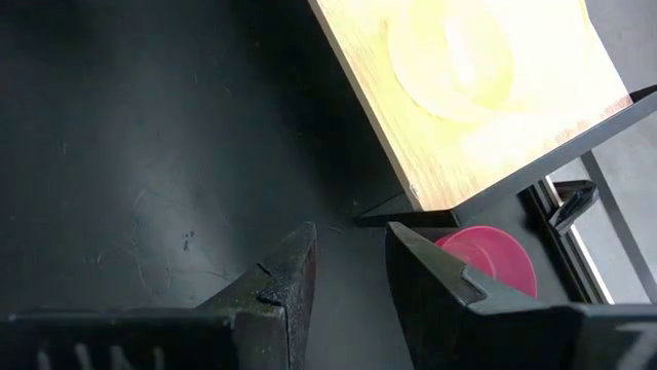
How much does the wrist need to advance for the fingertips to be even with the pink bowl seen at (488, 262), in centimetres? Format: JSON
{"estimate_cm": 22.5}

vertical gripper-frame offset to the pink bowl seen at (488, 262), in centimetres? Format: JSON Use signs: + is up.
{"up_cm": -15.7}

Which direction and how far sideways to align the fingertips with the pink bowl seen at (488, 262), in centimetres? Format: JSON Use signs: + is right.
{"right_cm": 16.9}

